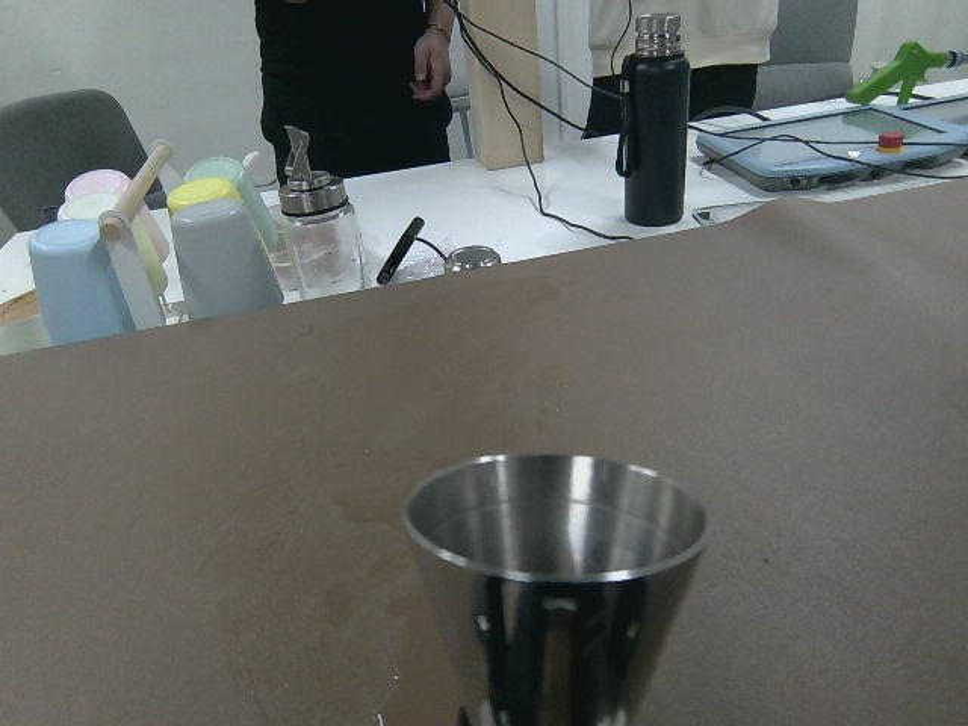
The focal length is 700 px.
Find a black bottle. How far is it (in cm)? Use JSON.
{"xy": [651, 162], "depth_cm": 80.4}
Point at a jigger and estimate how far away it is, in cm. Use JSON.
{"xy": [555, 560], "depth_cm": 21.2}
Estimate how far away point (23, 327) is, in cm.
62.9
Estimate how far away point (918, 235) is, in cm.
50.6
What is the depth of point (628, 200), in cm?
84.8
